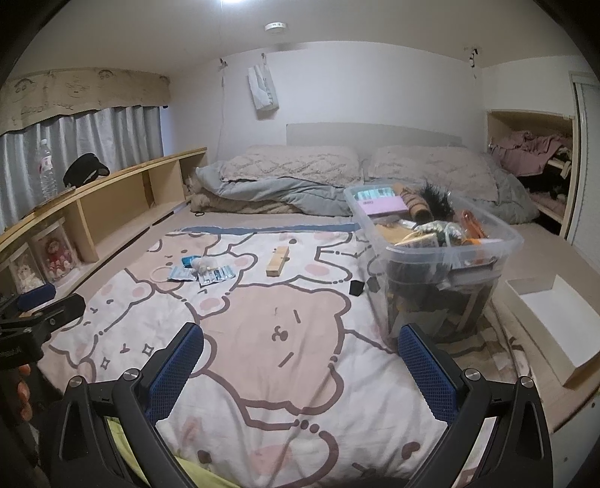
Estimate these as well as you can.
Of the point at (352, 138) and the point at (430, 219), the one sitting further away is the point at (352, 138).
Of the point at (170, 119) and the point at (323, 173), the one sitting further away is the point at (170, 119).
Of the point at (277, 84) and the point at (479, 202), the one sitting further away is the point at (277, 84).
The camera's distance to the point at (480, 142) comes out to 1.091 m.
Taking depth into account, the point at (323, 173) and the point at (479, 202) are 0.745 m apart.
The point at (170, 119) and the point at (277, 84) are 0.806 m apart.
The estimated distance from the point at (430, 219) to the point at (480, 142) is 1.417 m.
